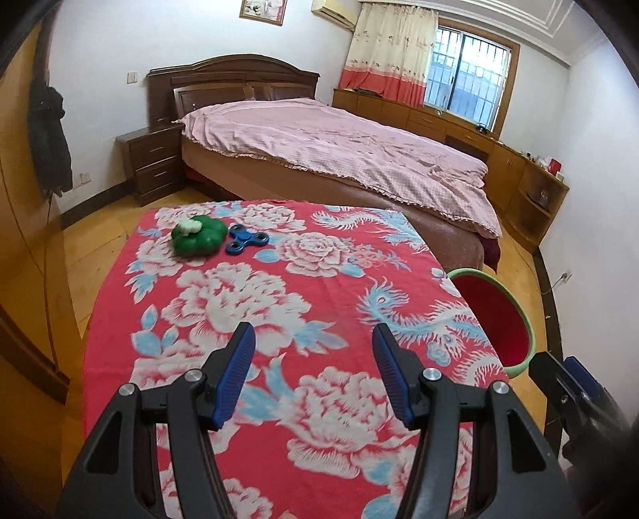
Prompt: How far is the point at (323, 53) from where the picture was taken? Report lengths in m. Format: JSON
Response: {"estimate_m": 2.300}

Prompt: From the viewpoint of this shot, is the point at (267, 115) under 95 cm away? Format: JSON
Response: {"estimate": false}

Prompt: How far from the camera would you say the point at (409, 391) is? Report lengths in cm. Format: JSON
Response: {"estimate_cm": 7.1}

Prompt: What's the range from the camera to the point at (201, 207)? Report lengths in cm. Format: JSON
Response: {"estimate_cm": 44.9}

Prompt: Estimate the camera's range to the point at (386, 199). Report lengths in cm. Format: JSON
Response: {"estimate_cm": 85.1}

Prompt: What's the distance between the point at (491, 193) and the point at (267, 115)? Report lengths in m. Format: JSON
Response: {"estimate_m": 2.545}

